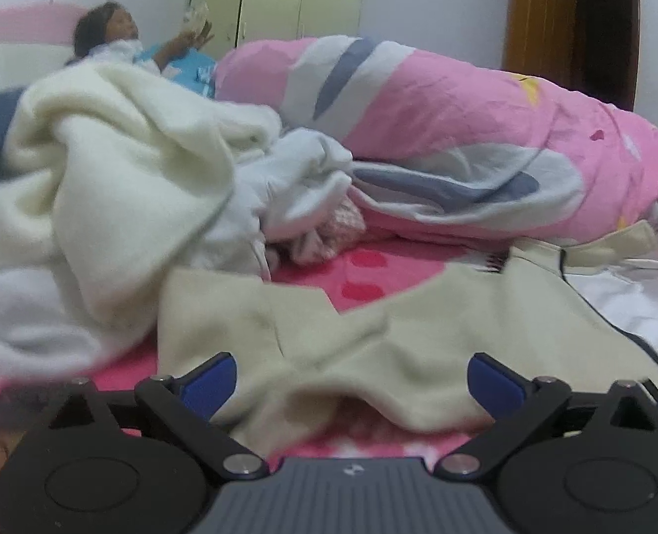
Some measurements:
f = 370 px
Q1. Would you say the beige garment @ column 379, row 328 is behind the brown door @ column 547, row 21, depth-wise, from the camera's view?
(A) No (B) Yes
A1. A

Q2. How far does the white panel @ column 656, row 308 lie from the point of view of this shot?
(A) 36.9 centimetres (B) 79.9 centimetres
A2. A

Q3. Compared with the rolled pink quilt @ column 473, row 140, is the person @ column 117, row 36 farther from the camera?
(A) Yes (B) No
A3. A

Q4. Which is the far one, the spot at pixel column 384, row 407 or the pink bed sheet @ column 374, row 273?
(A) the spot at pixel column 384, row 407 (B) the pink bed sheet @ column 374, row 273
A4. B

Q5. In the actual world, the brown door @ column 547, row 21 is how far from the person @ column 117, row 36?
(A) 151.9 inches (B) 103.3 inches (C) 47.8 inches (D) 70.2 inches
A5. B

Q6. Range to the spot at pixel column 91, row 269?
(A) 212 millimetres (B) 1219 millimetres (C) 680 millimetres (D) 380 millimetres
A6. A

